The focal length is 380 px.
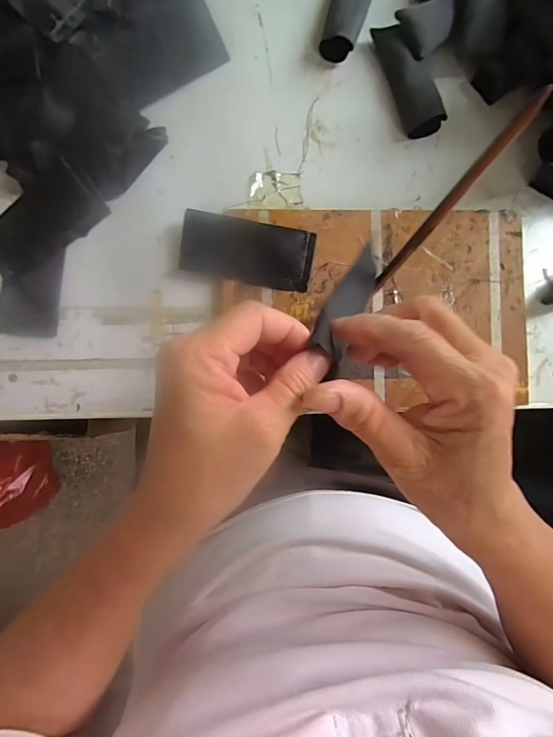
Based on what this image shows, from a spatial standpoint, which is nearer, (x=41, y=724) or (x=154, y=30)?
(x=41, y=724)

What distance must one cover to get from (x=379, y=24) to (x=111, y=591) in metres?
0.49

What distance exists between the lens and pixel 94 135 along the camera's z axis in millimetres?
330

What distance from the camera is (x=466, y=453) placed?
0.15 metres

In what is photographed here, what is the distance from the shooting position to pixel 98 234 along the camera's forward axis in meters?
0.34

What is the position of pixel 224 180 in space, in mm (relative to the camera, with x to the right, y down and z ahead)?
(-48, -174, 351)

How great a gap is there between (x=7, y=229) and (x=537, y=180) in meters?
0.49

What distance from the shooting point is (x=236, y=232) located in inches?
13.04

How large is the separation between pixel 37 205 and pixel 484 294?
1.333 ft

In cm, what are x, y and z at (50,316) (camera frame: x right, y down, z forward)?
(-20.2, -4.7, 33.9)

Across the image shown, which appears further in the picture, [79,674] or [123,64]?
[123,64]

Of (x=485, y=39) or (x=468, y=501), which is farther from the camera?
(x=485, y=39)

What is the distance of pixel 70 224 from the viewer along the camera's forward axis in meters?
0.34

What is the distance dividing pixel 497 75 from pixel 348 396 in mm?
379

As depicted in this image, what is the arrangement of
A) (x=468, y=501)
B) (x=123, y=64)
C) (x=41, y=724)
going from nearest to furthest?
(x=468, y=501) → (x=41, y=724) → (x=123, y=64)

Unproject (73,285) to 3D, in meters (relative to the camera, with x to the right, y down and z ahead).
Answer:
(-0.183, -0.074, 0.341)

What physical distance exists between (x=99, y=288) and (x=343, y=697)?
33.8 centimetres

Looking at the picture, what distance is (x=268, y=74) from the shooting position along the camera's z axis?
1.182 feet

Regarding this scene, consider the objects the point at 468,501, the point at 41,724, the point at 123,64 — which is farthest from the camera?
the point at 123,64

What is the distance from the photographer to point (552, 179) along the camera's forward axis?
35.2cm

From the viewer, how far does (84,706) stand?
0.22 metres

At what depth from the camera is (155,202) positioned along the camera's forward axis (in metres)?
0.35

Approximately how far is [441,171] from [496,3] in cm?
13.7
